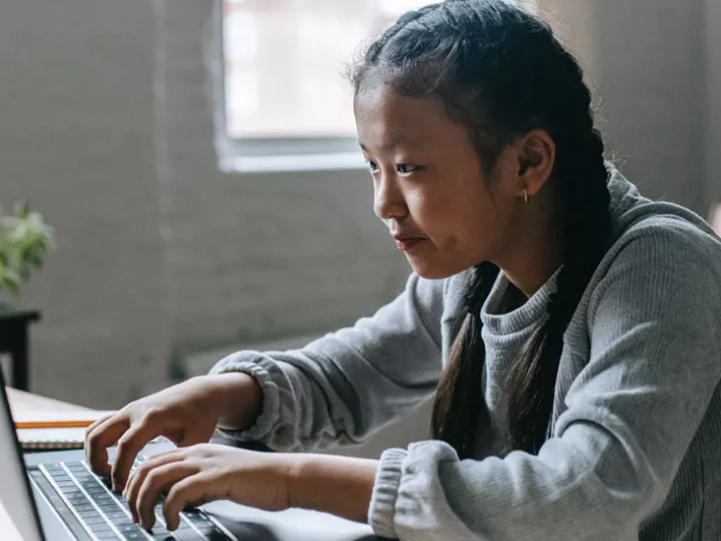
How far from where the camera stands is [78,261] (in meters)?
2.38

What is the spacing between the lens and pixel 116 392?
249cm

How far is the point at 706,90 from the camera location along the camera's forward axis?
3311 mm

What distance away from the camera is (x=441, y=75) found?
86cm

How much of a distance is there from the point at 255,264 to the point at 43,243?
78cm

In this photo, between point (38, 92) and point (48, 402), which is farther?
point (38, 92)

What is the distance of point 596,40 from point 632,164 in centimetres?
41

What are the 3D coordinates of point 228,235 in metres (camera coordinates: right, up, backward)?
(-0.34, 0.09, -2.63)

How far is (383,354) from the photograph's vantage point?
1.19 metres

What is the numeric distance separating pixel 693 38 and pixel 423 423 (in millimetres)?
1484

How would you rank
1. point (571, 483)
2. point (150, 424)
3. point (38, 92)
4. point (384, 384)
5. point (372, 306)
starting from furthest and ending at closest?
point (372, 306) → point (38, 92) → point (384, 384) → point (150, 424) → point (571, 483)

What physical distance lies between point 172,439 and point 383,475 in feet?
1.02

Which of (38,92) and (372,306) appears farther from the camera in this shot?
(372,306)

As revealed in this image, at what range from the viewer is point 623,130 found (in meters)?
3.19

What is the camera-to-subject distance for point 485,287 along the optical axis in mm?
1077

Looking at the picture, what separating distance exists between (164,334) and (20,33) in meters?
0.79

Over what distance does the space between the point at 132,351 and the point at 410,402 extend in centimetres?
145

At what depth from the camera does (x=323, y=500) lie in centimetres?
79

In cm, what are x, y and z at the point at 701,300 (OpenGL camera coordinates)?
(26, -2, -81)

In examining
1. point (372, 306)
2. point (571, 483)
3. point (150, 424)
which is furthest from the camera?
point (372, 306)

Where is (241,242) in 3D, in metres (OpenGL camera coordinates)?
(-0.31, 0.07, -2.67)

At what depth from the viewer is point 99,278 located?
2.42m

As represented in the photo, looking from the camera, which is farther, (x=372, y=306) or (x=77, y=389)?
(x=372, y=306)
